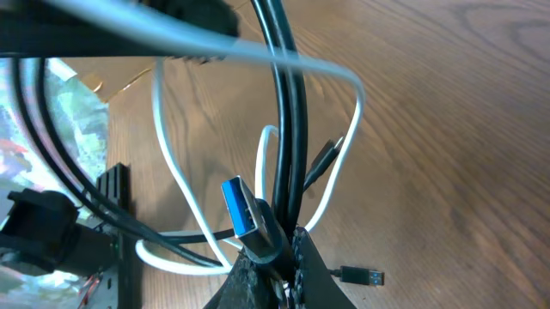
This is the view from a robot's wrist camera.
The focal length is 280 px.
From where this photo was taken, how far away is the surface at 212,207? Approximately 41.4 centimetres
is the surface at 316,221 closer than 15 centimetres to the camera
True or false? False
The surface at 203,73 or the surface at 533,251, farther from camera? The surface at 203,73
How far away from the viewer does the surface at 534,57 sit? Approximately 33.3 centimetres
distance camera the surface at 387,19 Approximately 48.9 centimetres
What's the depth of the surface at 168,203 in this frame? Approximately 45.9 centimetres
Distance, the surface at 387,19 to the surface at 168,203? Approximately 49.4 centimetres
